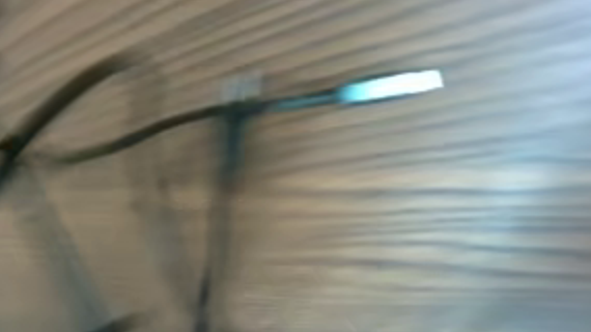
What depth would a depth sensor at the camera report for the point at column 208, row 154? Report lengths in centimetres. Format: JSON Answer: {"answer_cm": 33.3}
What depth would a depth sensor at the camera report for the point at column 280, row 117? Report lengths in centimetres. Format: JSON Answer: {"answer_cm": 31.5}
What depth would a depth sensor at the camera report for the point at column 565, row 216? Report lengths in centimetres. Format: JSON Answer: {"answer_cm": 26.5}
